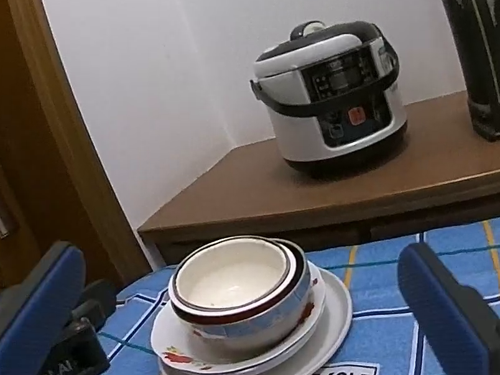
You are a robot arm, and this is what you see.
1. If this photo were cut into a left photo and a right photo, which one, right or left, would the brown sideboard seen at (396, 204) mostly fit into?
Right
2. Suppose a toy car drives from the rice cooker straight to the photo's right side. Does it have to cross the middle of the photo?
No
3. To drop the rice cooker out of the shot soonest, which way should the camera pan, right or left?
Left
